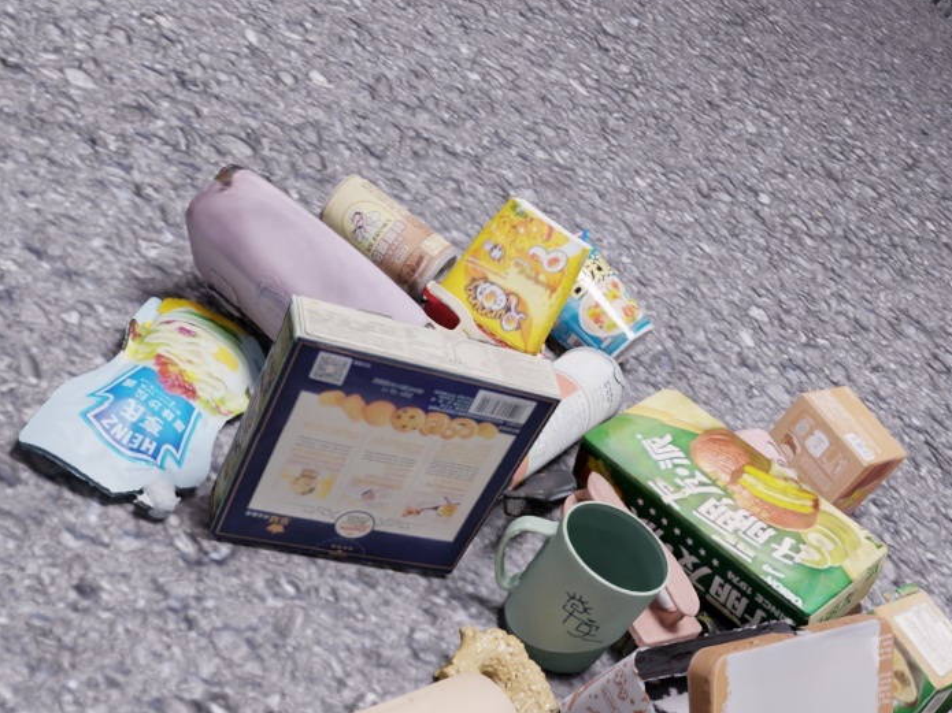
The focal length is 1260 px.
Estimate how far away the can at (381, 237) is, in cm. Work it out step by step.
Opposite edges: (335, 185), (442, 275)
Actual size across the line of sight ≈ 12.3 cm
Apparent size = √((442 - 335)² + (275 - 185)²) = 140 px
Depth = focal length · actual size / apparent size = 1260 · 12.3 / 140 = 110.7 cm
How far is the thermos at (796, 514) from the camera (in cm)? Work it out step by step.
Opposite edges: (735, 432), (879, 570)
Actual size across the line of sight ≈ 17.6 cm
Apparent size = √((879 - 735)² + (570 - 432)²) = 199 px
Depth = focal length · actual size / apparent size = 1260 · 17.6 / 199 = 111.4 cm
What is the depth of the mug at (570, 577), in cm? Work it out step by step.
Opposite edges: (495, 578), (667, 578)
Actual size across the line of sight ≈ 12.1 cm
Apparent size = 667 - 495 = 172 px
Depth = focal length · actual size / apparent size = 1260 · 12.1 / 172 = 88.6 cm
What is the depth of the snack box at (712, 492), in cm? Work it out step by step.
Opposite edges: (598, 424), (849, 613)
Actual size across the line of sight ≈ 25.3 cm
Apparent size = √((849 - 598)² + (613 - 424)²) = 314 px
Depth = focal length · actual size / apparent size = 1260 · 25.3 / 314 = 101.5 cm
